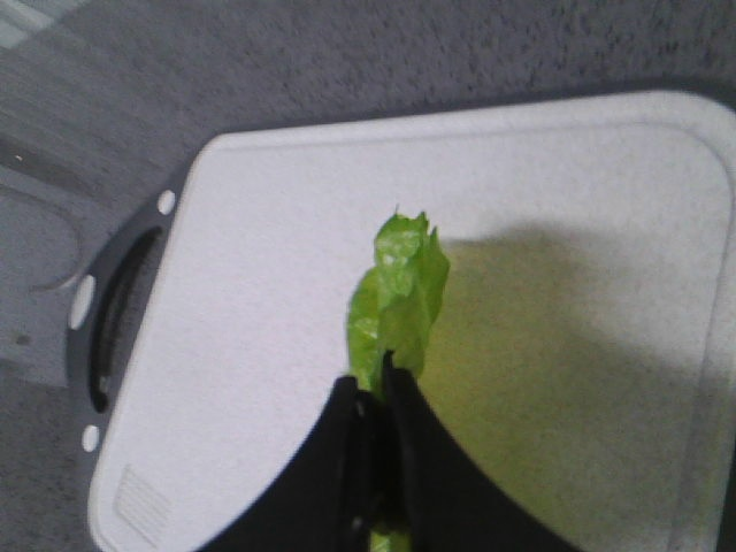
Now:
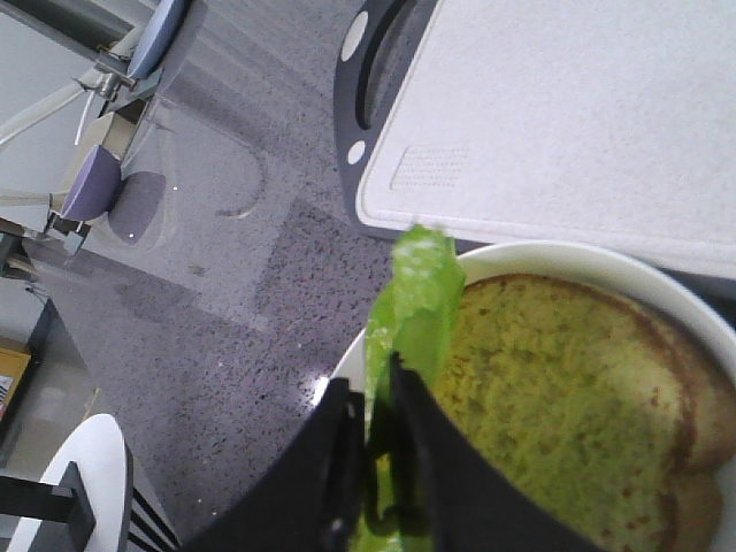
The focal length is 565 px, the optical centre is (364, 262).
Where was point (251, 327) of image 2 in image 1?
out of view
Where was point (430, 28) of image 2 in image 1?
[150, 316]
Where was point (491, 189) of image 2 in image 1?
out of view
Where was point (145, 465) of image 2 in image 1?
out of view
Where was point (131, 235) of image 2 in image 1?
out of view
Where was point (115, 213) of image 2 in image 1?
out of view
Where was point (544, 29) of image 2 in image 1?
[227, 391]
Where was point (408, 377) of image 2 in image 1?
on the gripper
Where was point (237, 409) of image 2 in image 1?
out of view
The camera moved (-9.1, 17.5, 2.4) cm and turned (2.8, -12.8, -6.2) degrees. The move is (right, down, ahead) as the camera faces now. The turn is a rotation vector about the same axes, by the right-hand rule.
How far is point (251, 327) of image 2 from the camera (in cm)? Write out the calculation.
Same point in image 1: out of view, so can't triangulate
Estimated depth ≈ 37.3 cm
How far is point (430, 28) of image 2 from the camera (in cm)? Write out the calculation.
Same point in image 1: (150, 316)
Lens distortion: small
Corrected for the turn = (150, 316) rotated by (-2.8, 12.8, 6.2) degrees = (279, 325)
Disparity in y = 325 - 28 = 297 px
Pixels from centre = 325 - 262 = 63 px
Depth = (focal length × move down - pixels from centre × move ahead) / disparity = (565 × 17.5 - 63 × 2.4) / 297 = (9887.5 - 151.2) / 297 = 9736.3 / 297 = 32.8 cm
